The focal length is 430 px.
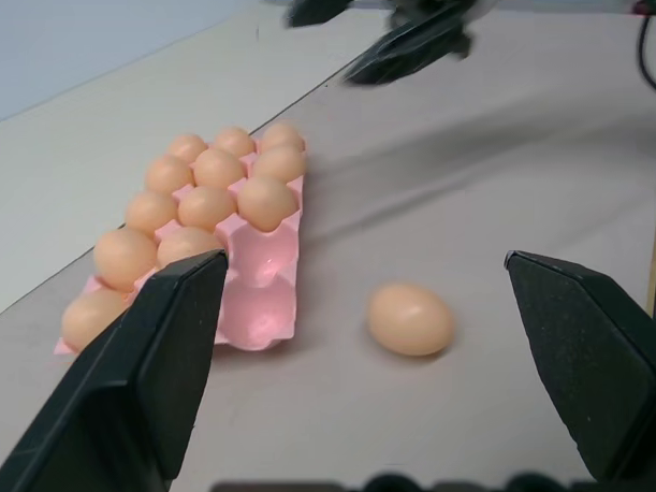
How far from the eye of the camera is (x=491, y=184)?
330mm

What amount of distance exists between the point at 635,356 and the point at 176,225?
0.282 meters

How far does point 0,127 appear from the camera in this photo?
1.876ft

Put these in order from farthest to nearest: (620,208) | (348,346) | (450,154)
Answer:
(450,154) > (620,208) > (348,346)

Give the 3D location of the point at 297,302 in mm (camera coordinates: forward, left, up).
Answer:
(268, 19, -36)

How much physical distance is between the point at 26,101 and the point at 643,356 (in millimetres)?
759

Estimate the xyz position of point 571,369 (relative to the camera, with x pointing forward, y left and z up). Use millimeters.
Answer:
(78, -45, -23)

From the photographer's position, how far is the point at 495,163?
0.351 meters

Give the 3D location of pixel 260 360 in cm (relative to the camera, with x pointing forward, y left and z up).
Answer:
(23.5, 3.8, -6.4)

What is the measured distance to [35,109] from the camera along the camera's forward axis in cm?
60.5

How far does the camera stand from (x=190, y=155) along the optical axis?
14.35 inches

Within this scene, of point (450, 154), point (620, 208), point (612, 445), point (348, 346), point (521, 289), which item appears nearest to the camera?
point (612, 445)

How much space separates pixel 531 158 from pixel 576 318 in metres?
0.314

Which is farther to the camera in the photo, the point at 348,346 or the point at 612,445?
the point at 348,346

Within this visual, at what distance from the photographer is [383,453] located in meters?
0.188

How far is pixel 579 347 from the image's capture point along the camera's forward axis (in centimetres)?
7.6

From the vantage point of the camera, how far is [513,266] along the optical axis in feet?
0.329

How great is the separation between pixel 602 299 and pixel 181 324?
7.3cm

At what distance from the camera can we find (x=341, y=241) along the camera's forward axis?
12.10 inches

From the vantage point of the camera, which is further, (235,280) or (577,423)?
(235,280)

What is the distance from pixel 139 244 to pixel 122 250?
11mm

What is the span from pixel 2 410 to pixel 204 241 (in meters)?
0.146

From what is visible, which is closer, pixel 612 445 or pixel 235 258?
pixel 612 445
